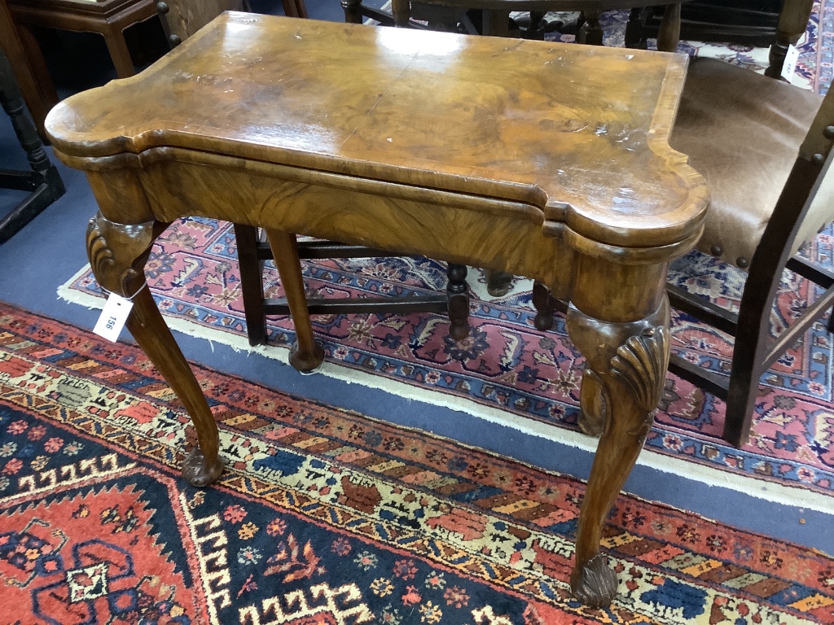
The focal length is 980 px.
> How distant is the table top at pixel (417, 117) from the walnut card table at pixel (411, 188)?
Best guess: 0.14 m.
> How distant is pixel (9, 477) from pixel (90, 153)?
Best guess: 0.81 m.
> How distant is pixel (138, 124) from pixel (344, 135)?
Best guess: 0.27 m.
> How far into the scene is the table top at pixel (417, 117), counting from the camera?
Roughly 1.26 m from the viewpoint.
